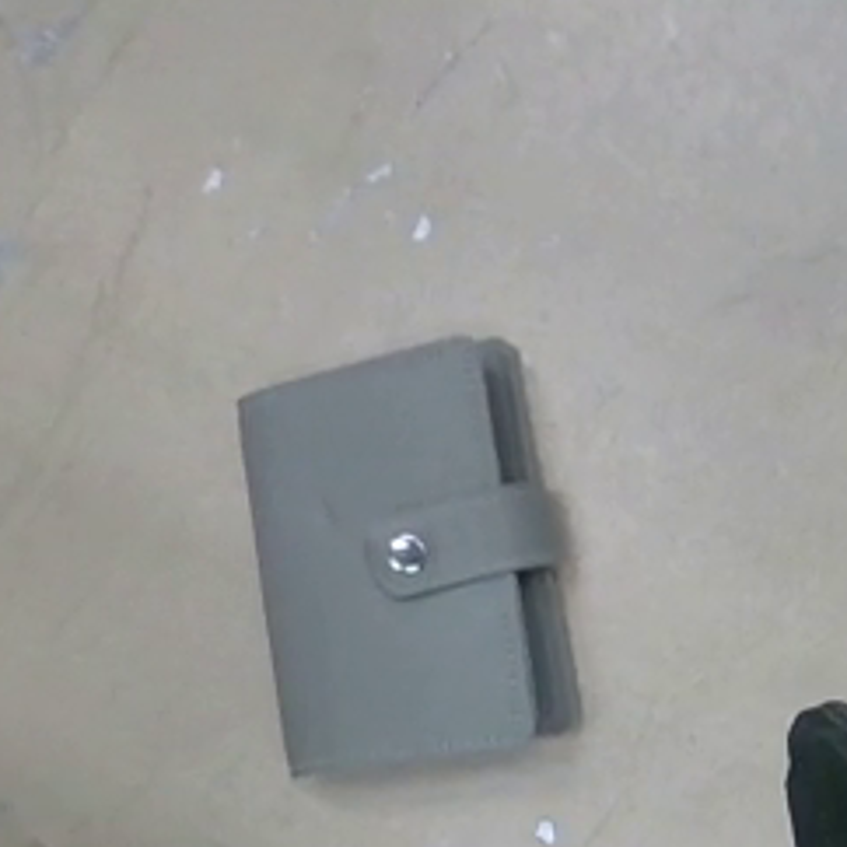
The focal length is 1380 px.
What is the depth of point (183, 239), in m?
0.409
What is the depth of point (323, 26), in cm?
39.3
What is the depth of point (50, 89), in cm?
43.4
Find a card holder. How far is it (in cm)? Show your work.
Location: (404, 509)
Edges: (382, 360), (439, 758)
Size in the image = sqrt((439 - 382)^2 + (758 - 360)^2) = 402 px
True size ≈ 10.4 cm
Depth = focal length * true size / size in the image = 1380 * 10.4 / 402 = 35.7 cm
